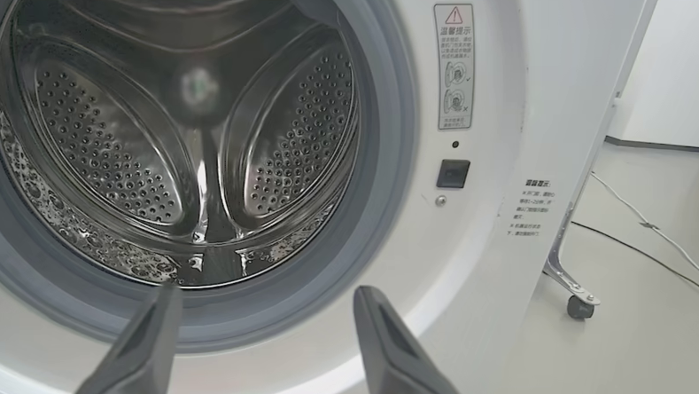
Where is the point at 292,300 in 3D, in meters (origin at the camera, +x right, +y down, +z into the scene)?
(-0.045, 0.083, 0.338)

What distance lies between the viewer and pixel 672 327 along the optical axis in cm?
112.8

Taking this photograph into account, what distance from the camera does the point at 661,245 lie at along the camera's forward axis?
163.5 centimetres

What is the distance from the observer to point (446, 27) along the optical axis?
0.947 feet

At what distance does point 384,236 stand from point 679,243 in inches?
68.94

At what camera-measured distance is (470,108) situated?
0.312 meters

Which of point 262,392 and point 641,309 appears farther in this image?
point 641,309

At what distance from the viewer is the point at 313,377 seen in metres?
0.358

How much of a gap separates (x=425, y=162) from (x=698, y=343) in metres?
1.131

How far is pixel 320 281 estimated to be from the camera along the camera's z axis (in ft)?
1.103

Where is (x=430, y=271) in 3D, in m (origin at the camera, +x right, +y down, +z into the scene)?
(0.062, 0.059, 0.350)

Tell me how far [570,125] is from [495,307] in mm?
146

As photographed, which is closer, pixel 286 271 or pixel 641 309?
pixel 286 271

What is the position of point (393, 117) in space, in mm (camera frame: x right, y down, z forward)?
(27, -50, 300)

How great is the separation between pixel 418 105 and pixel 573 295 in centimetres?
98.2

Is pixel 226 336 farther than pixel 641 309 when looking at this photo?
No

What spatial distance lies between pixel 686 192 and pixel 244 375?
2666 mm

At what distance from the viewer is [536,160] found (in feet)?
1.063

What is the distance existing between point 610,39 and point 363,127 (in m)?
0.156

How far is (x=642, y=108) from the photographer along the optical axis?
3.253 m

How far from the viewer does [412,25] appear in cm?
28.5
